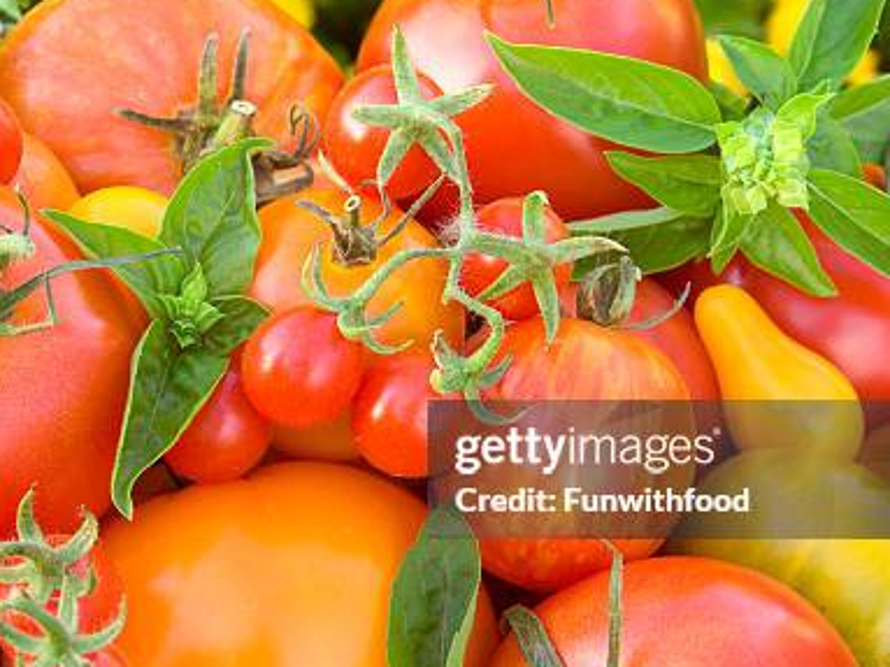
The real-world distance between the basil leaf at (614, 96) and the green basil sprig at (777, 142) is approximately 3.7 centimeters.
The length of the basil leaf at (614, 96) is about 5.2 centimeters.
